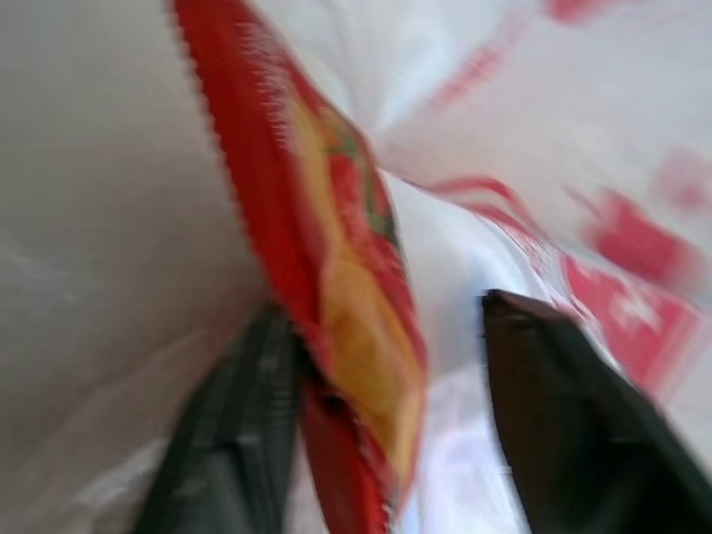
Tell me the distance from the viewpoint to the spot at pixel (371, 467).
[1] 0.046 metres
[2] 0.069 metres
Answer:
2
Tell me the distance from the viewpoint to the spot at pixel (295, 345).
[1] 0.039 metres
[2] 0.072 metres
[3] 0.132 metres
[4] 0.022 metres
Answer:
2
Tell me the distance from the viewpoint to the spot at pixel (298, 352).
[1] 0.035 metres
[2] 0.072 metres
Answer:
2
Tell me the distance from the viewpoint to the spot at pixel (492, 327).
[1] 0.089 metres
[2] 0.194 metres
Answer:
1
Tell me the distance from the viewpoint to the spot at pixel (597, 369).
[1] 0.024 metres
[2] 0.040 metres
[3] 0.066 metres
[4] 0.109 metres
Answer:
3
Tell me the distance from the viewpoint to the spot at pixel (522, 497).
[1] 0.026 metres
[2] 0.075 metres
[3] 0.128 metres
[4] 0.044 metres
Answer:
2
